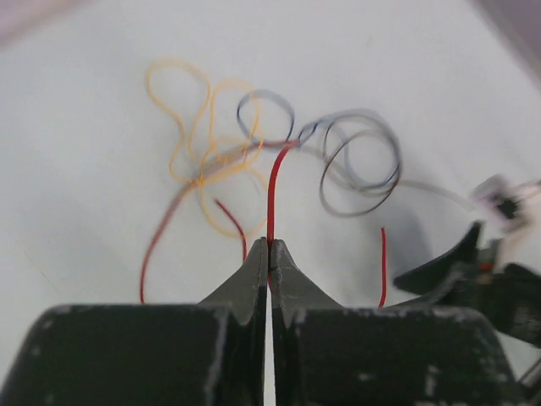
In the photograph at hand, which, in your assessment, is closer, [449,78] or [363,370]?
[363,370]

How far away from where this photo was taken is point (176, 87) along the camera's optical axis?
16.13 inches

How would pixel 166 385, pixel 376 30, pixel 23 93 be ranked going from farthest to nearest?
pixel 376 30 → pixel 23 93 → pixel 166 385

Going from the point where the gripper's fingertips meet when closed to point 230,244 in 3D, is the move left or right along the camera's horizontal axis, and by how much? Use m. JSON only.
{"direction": "left", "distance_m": 0.049}

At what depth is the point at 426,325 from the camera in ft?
0.108

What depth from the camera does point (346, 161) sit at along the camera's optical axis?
424 mm

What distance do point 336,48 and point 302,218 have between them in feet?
0.774

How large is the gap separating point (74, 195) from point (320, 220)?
0.292 meters

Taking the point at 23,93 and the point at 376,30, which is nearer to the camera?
the point at 23,93

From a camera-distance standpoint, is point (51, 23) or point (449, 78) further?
point (449, 78)

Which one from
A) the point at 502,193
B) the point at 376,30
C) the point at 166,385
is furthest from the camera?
the point at 376,30

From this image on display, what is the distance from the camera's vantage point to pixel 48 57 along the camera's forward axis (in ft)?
1.299

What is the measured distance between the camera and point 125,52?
1.339ft

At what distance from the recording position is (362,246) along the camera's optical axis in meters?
0.413

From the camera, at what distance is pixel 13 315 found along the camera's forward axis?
356mm

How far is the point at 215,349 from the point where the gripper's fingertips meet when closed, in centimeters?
11.5

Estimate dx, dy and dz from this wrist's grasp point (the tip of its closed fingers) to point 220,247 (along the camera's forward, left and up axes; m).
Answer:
(0.243, 0.061, -0.032)

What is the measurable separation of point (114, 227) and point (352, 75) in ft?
1.171

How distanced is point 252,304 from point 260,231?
32.4cm

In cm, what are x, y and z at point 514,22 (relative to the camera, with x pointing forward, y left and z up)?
(50.6, -37.2, 28.2)

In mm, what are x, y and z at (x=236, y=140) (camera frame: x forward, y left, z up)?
(410, 46, 80)

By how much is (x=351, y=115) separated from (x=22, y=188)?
0.406m

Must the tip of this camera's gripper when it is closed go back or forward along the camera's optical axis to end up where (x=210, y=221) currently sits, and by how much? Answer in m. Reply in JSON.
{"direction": "forward", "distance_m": 0.245}

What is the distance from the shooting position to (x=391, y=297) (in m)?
0.410

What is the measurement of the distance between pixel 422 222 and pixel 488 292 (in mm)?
166

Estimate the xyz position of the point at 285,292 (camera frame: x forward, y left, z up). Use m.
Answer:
(0.086, -0.003, -0.022)

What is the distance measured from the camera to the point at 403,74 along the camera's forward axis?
0.451 m
